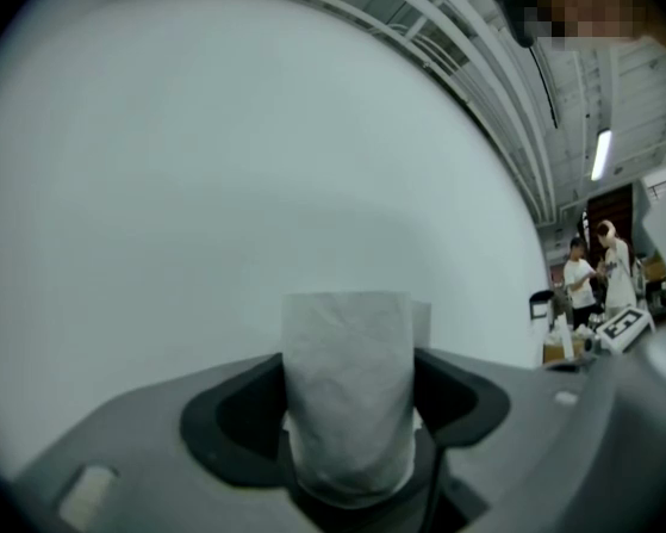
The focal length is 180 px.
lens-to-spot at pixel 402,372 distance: 8.0 cm
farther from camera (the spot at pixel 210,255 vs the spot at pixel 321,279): the spot at pixel 321,279
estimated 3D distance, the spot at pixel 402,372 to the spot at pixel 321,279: 11.1 cm
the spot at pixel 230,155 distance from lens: 15.0 cm
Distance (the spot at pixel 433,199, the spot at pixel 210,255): 36.7 cm
